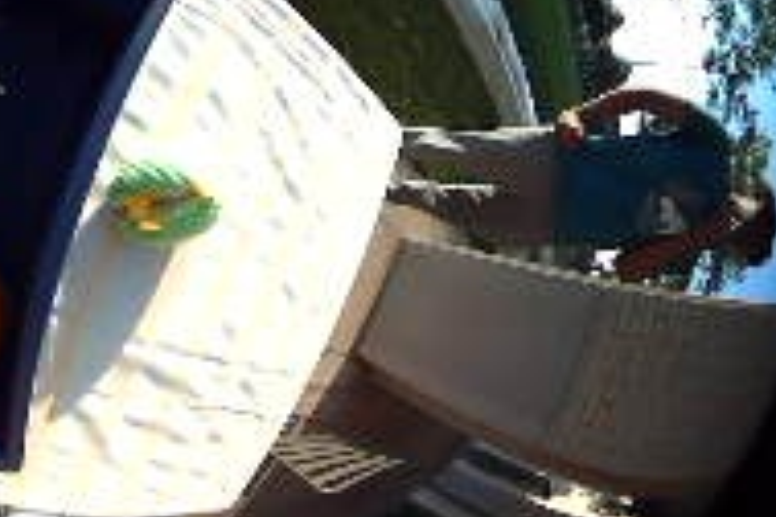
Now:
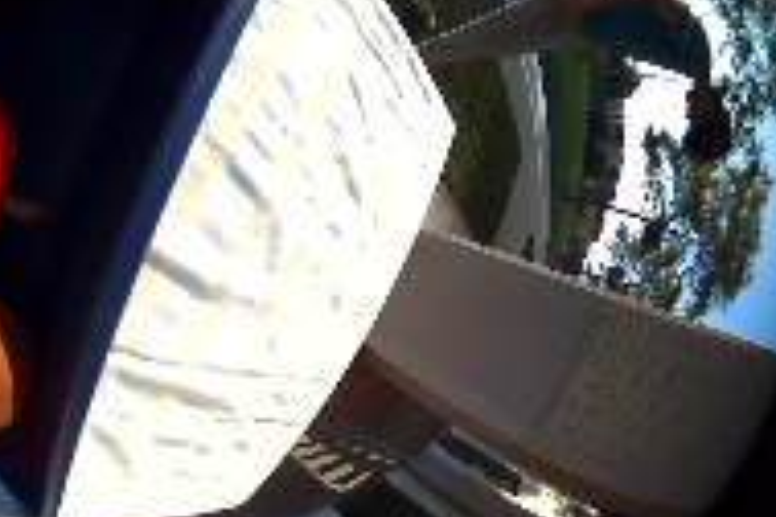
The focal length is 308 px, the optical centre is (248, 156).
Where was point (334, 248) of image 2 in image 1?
[279, 241]
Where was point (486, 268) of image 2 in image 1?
[480, 271]
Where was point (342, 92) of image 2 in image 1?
[271, 104]
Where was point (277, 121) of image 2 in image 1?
[209, 130]
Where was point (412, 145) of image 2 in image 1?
[351, 147]
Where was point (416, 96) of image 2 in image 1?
[350, 103]
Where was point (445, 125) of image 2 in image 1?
[387, 127]
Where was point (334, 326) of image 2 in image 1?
[291, 316]
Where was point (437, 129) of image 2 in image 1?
[377, 132]
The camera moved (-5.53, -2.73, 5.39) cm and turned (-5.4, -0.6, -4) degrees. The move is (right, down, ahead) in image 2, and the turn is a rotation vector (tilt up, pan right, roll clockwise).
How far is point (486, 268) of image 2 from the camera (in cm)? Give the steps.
Same point in image 1: (480, 271)
Lens distortion: too large to triangulate
Estimated depth ≈ 132.1 cm
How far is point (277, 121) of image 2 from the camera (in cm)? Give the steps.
Same point in image 1: (209, 130)
Lens distortion: small
Corrected for the turn = (209, 130) rotated by (5.4, 0.6, 4) degrees = (215, 98)
Parallax in x = 215 − 277 = -62 px
Pixels from centre = 215 − 248 = -33 px
Depth = (focal length × move right − pixels from centre × move ahead) ÷ parallax = (308 × (-5.53) − (-33) × 5.39) ÷ (-62) = (-1703.24 − (-177.87)) ÷ (-62) = -1525.37 ÷ (-62) = 24.6 cm
